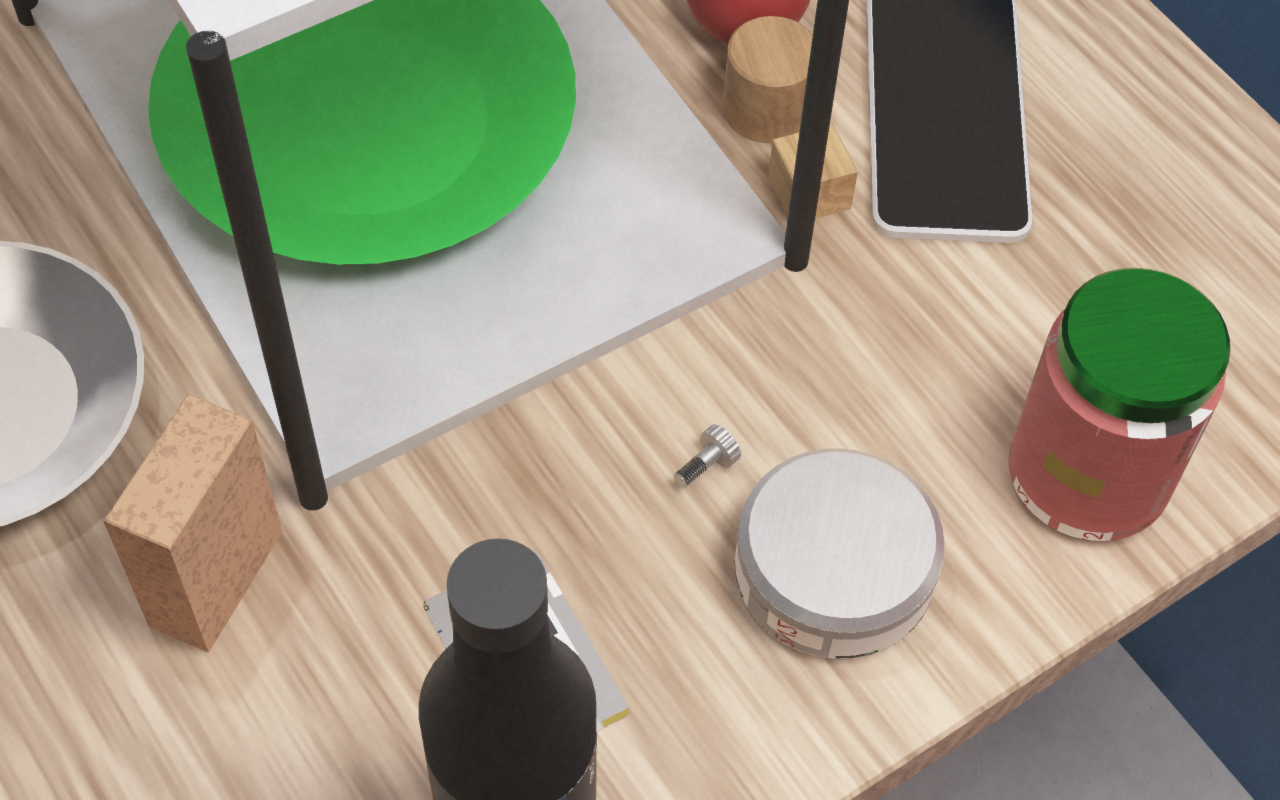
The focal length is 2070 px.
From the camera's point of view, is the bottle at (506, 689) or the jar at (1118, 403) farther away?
The jar.
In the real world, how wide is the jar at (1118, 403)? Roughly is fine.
7 centimetres.
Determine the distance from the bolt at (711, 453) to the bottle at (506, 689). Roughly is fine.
27 centimetres.
